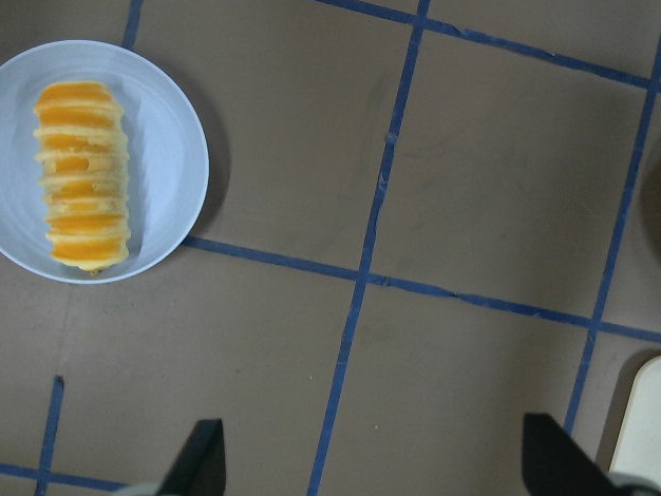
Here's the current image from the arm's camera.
Please tell me the depth of the point at 238,170 as seen from the camera.
About 44.0 centimetres.
From this vantage point, how far off is the point at 272,310?
About 45.3 centimetres.
What's the camera's distance to the point at 106,427?
About 44.9 centimetres.
Tell me the distance from the camera to the point at 645,274.
About 48.2 centimetres.
